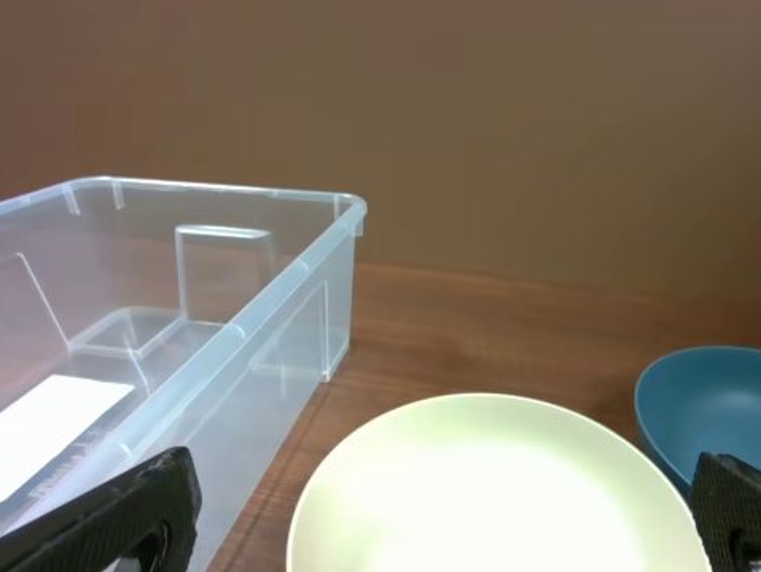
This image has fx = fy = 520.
Question: Would you need to slide right to line up with the blue bowl at column 755, row 405?
[1] No
[2] Yes
Answer: 2

Question: Along the line the hand is pointing, how far ahead of the fingertips does the blue bowl at column 755, row 405 lie?
[1] 10.3 inches
[2] 3.3 inches
[3] 4.8 inches
[4] 7.1 inches
Answer: 1

Question: Looking at the image, how far left or right of the fingertips is the white bowl at column 483, row 483?
Answer: 0.6 inches to the right

